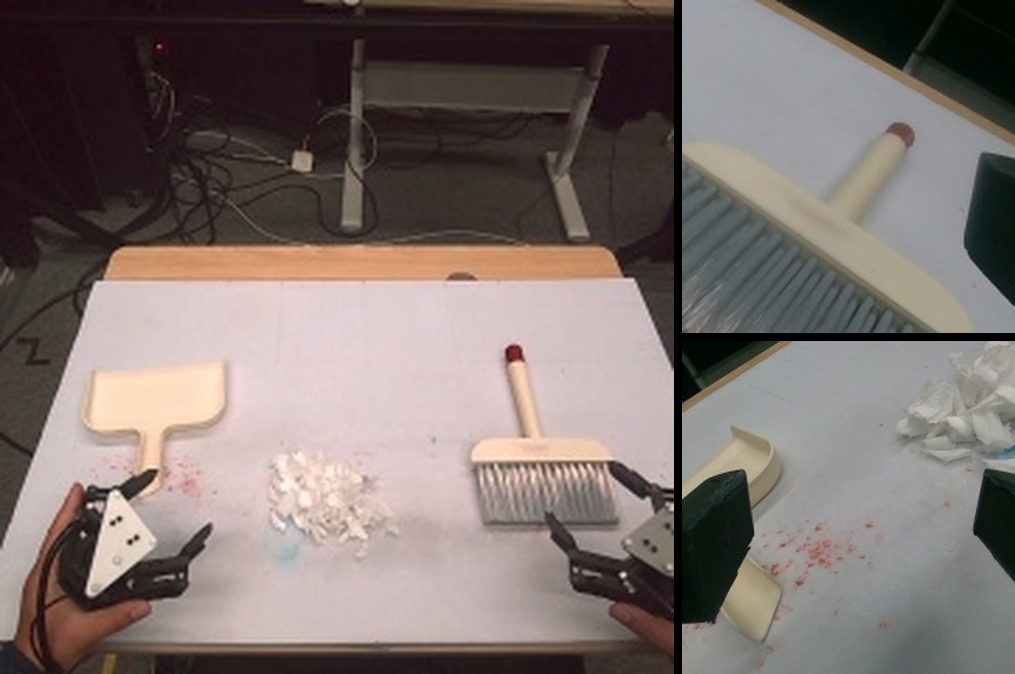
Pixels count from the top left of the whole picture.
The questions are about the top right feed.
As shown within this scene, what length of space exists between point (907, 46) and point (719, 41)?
145.9 centimetres

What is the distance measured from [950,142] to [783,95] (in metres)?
0.16

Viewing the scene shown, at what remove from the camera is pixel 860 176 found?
0.28 m

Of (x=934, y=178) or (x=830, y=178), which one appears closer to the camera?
(x=830, y=178)

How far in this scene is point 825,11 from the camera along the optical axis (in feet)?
6.25

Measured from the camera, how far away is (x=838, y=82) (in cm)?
40.7

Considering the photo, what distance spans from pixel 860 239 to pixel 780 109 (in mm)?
147

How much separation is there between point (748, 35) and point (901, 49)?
142.5cm

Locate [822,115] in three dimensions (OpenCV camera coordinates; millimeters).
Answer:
(-21, -39, 344)

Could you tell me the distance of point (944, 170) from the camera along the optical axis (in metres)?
0.36

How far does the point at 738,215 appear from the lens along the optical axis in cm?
19.7

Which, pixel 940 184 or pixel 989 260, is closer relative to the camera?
pixel 989 260

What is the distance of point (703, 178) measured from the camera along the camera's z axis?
0.668 ft

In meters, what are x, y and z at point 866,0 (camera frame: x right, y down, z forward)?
(0.067, -0.657, 1.800)

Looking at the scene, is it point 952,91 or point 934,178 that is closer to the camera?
point 934,178

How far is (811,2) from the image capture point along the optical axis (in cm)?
192.9

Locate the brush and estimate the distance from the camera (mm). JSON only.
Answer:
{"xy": [793, 217], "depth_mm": 203}

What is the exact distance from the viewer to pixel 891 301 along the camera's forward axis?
19.2 cm
